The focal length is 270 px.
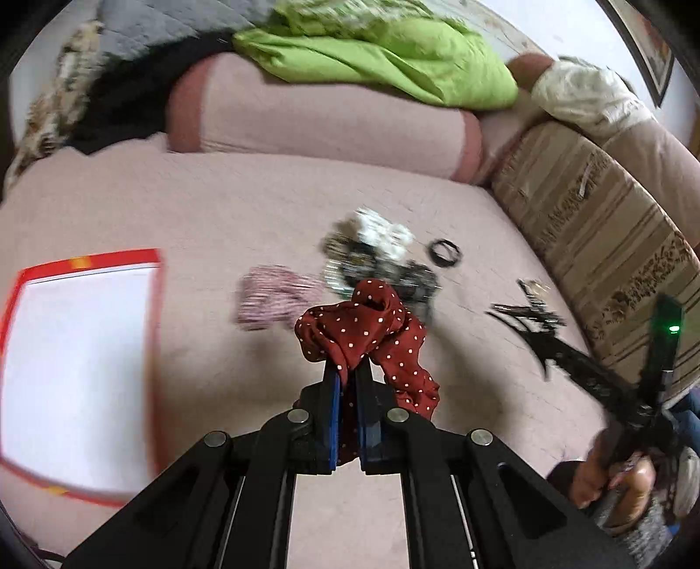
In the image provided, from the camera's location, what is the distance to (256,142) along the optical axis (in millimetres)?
484

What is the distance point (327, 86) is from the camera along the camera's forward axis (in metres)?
0.444

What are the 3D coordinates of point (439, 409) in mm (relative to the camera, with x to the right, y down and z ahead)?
(99, 126, 263)

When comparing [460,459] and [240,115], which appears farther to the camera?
[240,115]

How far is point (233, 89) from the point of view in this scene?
0.395m

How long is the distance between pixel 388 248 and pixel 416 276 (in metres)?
0.070

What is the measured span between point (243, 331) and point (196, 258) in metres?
0.118

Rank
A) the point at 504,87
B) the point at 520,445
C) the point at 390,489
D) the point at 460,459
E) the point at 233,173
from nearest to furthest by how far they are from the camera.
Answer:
the point at 460,459
the point at 390,489
the point at 520,445
the point at 233,173
the point at 504,87

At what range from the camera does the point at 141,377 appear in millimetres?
189

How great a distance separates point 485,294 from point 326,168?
37.9 centimetres

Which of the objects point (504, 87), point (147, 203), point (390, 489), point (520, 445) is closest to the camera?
point (390, 489)

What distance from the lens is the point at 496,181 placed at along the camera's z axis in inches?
25.62

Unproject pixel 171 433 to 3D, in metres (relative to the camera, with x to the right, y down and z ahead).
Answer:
(-0.155, 0.123, 0.175)

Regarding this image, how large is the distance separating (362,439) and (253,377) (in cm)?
19.1

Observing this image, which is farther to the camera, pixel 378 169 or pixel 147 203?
pixel 378 169

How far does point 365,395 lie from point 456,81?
0.706 m

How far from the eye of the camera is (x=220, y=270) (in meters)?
0.294

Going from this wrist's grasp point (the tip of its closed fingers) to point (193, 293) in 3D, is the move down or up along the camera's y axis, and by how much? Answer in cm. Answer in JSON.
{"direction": "up", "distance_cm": 3.4}

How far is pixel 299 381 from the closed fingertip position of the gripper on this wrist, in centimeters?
13.4

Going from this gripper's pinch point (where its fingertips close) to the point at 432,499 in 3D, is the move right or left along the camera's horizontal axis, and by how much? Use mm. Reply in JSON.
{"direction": "right", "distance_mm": 19}

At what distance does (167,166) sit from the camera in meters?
0.392

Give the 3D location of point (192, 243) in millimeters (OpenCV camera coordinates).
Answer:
(-202, -64, 304)

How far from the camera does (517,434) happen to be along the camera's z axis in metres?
0.256

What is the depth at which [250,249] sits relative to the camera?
0.325 metres

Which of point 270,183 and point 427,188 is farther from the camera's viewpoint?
point 427,188

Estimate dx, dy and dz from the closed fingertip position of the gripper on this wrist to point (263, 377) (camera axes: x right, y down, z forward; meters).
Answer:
(-0.080, 0.045, 0.108)

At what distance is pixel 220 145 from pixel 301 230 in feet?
1.052
